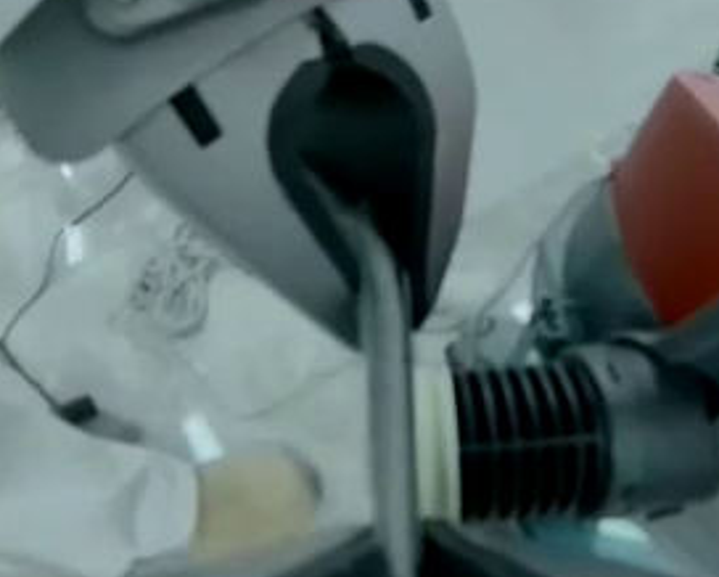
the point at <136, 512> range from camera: 35 cm.
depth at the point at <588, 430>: 9 cm.
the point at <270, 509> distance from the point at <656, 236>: 43 cm.
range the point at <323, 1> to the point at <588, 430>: 13 cm.
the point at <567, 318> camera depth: 17 cm.
